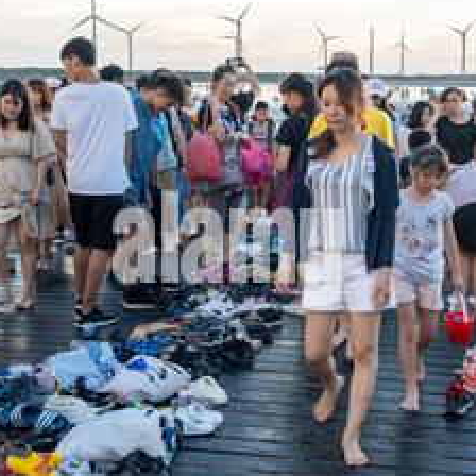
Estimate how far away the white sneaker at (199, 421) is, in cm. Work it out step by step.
Edge pixels: (175, 419), (224, 419)
Actual span across the view: about 26.8 cm
Span in the image = 224 - 175 = 49 px
Focal length: about 880 px
Depth = focal length * actual span / span in the image = 880 * 26.8 / 49 = 481.3 cm
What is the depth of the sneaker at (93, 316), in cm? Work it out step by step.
Edge pixels: (74, 318), (117, 317)
Actual span across the view: about 33.3 cm
Span in the image = sqrt((117 - 74)^2 + (318 - 317)^2) = 43 px
Depth = focal length * actual span / span in the image = 880 * 33.3 / 43 = 681.5 cm
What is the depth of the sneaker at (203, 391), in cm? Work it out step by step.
Edge pixels: (180, 390), (228, 401)
Actual span across the view: about 29.2 cm
Span in the image = sqrt((228 - 180)^2 + (401 - 390)^2) = 49 px
Depth = focal length * actual span / span in the image = 880 * 29.2 / 49 = 524.4 cm
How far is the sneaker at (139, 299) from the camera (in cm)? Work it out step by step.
Edge pixels: (122, 297), (156, 297)
Actual span across the view: about 29.9 cm
Span in the image = 156 - 122 = 34 px
Depth = focal length * actual span / span in the image = 880 * 29.9 / 34 = 773.9 cm
